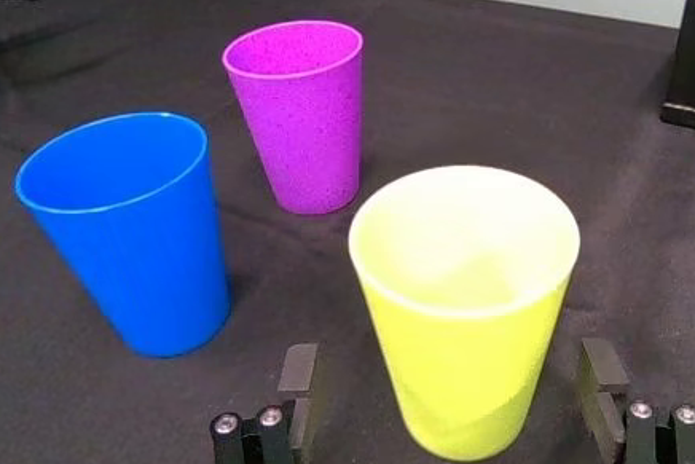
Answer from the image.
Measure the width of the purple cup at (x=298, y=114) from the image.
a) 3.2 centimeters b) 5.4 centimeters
b
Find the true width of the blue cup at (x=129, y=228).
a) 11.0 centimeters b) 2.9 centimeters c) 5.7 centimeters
c
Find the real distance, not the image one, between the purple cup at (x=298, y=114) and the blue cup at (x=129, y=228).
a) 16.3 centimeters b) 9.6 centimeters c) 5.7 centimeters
b
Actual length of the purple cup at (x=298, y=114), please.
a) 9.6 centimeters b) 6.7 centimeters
a
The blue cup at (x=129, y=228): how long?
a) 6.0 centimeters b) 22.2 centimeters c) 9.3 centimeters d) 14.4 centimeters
c
